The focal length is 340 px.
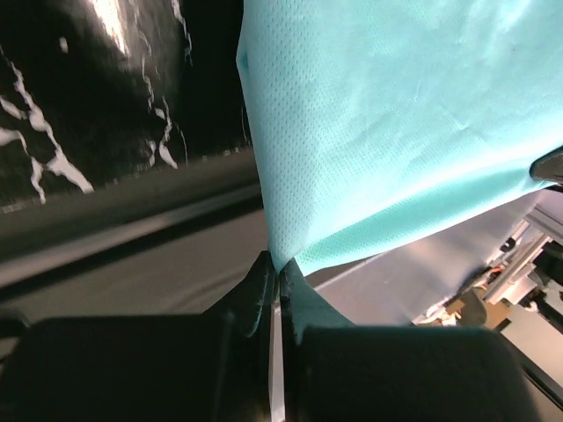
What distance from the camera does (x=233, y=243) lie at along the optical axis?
20.2cm

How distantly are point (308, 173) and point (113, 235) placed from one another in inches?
3.55

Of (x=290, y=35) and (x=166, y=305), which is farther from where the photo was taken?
(x=166, y=305)

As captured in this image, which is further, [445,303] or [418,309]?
[445,303]

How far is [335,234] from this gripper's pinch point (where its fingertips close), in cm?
3.9

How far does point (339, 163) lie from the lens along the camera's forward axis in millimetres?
145

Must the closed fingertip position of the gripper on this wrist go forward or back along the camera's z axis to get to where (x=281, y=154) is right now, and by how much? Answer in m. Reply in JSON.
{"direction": "back", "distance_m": 0.023}

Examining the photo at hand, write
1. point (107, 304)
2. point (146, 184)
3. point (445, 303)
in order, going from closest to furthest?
point (146, 184) → point (107, 304) → point (445, 303)

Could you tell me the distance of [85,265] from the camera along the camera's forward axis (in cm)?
15.3

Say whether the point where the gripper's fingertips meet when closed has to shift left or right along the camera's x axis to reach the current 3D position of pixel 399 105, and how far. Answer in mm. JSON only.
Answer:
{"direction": "right", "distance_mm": 57}

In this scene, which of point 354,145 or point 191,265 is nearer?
point 354,145

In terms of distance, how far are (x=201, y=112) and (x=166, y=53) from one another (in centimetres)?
2.7

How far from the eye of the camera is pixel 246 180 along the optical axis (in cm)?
17.8

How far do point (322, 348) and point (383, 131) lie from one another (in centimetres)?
14.3

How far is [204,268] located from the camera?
20.1 centimetres

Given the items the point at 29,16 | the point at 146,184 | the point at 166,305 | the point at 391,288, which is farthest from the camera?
the point at 391,288

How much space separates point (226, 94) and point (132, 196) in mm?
58

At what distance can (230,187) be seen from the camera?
0.175 metres

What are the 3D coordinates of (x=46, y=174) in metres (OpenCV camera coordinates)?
(-0.083, -0.014, 0.119)

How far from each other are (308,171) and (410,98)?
71 millimetres

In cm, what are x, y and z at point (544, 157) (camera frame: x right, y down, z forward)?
(17.9, -3.8, 23.1)

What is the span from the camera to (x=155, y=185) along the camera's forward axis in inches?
5.82

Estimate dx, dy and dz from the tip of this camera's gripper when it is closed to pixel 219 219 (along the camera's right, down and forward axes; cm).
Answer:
(-3.2, -1.7, 3.6)

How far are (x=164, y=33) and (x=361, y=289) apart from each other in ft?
1.116

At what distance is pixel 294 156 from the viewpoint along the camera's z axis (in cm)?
12.9

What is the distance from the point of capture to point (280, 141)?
0.410 ft

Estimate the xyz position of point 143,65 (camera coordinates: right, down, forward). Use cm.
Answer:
(-4.7, -5.0, 11.5)
